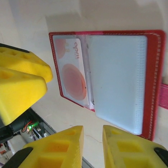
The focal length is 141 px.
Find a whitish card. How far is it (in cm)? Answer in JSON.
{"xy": [71, 75], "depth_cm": 18.9}
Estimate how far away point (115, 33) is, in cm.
12.5
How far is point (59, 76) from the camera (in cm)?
21.6
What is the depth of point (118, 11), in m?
0.118
